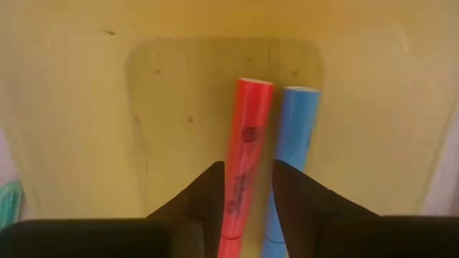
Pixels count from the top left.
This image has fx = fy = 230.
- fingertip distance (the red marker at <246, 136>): 0.7 inches
